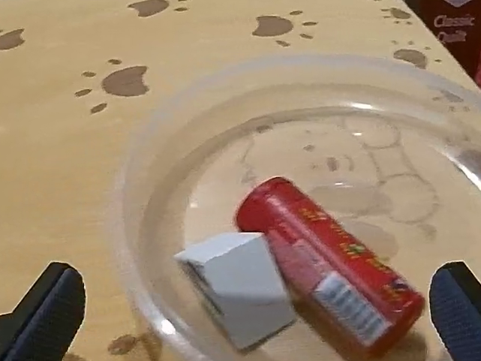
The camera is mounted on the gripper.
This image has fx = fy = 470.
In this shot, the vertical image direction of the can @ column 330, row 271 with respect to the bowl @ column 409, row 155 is down.
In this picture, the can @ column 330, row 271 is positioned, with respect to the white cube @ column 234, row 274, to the right.
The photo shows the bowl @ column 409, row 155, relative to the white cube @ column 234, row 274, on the right.
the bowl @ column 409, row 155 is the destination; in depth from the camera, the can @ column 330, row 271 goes farther
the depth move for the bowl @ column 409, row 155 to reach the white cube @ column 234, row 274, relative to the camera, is closer
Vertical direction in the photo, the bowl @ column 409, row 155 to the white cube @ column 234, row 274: down.
